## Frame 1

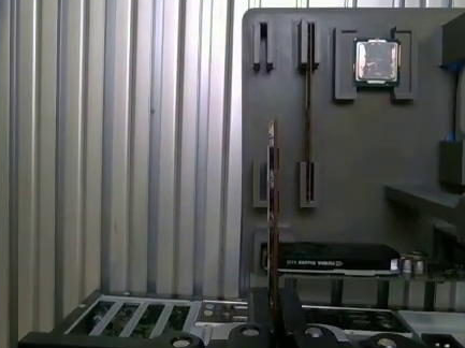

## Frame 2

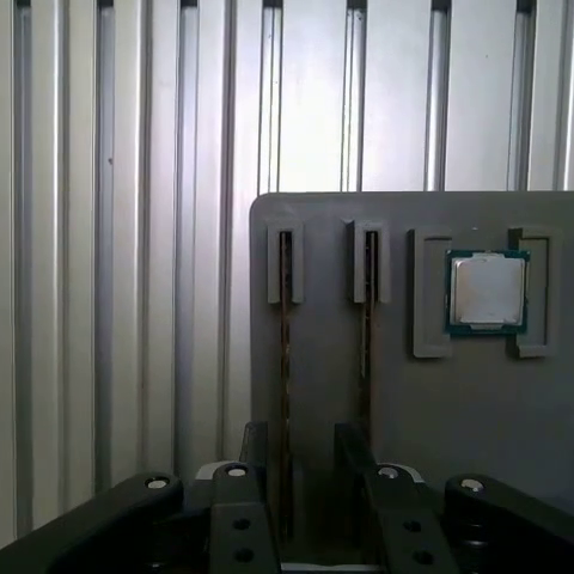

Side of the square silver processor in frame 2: right.
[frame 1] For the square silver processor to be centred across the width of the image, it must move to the left.
